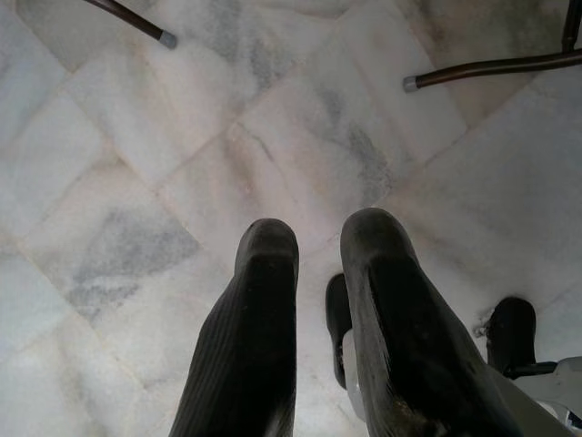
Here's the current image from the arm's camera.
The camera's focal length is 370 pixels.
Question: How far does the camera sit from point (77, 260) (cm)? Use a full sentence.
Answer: From where the picture was taken, point (77, 260) is about 67.4 cm away.

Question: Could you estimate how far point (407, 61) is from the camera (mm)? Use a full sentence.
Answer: The estimated depth of point (407, 61) from the camera is 664 mm.

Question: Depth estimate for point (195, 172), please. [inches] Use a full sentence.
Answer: Along the camera's viewing axis, point (195, 172) is 26.4 in out.

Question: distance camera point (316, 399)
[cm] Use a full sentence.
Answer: The camera is separated from point (316, 399) by 65.1 cm.

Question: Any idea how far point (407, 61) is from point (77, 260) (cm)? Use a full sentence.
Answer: Point (77, 260) lies at a distance from point (407, 61) of about 70.1 cm.

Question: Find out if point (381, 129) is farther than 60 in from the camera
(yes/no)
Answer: no

